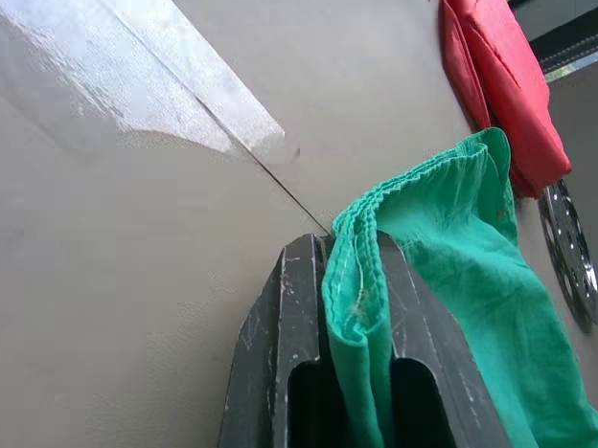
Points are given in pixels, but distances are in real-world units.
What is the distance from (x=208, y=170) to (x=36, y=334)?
0.051m

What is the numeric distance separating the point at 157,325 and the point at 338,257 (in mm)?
39

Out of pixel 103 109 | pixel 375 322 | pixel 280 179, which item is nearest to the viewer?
pixel 375 322

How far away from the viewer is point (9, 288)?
0.204ft

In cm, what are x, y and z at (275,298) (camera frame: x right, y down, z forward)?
(-0.4, 1.4, 7.1)

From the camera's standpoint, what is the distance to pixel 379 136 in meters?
0.159

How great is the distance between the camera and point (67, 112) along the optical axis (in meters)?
0.077

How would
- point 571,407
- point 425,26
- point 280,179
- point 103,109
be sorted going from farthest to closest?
point 425,26 → point 571,407 → point 280,179 → point 103,109

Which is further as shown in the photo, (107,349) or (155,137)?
(155,137)

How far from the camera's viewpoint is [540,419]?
0.151 meters

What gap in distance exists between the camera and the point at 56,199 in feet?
0.232

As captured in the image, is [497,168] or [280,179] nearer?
[280,179]

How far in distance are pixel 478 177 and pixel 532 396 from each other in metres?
0.092

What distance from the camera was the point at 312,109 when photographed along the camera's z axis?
5.20 inches

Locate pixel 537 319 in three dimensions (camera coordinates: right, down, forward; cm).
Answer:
(9.7, 3.9, 15.1)

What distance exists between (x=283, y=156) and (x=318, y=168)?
0.047ft

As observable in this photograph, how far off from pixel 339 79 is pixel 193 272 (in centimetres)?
10.4

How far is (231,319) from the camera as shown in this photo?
8.7 centimetres

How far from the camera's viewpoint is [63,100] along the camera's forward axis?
0.077 m

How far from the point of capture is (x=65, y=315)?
0.066 metres

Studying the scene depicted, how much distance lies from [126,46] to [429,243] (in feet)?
0.330

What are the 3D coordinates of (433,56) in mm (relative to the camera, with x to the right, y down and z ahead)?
(88, -110, 245)

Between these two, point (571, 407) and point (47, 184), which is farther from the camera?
point (571, 407)
